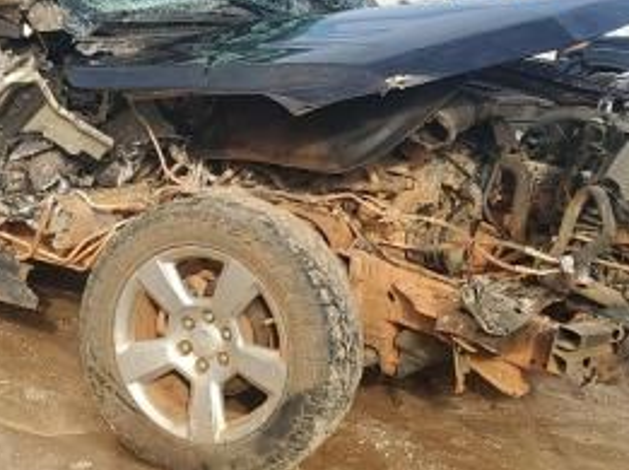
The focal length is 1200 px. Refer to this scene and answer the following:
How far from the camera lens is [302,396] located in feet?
11.5

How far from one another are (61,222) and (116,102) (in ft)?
1.56

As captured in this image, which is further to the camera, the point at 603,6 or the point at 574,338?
the point at 603,6

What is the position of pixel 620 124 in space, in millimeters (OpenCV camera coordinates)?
(943, -347, 3847)

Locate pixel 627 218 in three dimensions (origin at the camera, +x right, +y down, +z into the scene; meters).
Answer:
(0.99, -0.06, 3.97)

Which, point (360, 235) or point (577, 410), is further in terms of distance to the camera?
point (577, 410)

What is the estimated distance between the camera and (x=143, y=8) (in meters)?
4.33

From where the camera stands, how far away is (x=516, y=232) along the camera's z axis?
3.98 metres

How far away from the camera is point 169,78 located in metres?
3.78

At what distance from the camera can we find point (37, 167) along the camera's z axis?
14.1ft

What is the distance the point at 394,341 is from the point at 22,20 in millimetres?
1707

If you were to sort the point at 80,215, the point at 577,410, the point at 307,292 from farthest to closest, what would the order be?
the point at 577,410, the point at 80,215, the point at 307,292

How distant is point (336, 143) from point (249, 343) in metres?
0.67

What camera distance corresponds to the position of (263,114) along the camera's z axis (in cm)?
397

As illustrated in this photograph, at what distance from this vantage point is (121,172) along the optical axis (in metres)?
4.28

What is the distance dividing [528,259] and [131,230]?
1.29 m

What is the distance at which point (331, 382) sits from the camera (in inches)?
138

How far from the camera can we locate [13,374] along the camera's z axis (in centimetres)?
448

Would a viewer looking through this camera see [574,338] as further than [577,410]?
No

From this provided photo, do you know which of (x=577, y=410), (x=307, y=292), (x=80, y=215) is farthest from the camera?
(x=577, y=410)

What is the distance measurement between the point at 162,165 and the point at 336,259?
80 centimetres

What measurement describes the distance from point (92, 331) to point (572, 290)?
151 cm

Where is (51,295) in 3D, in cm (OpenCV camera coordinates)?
(-121, 28, 542)
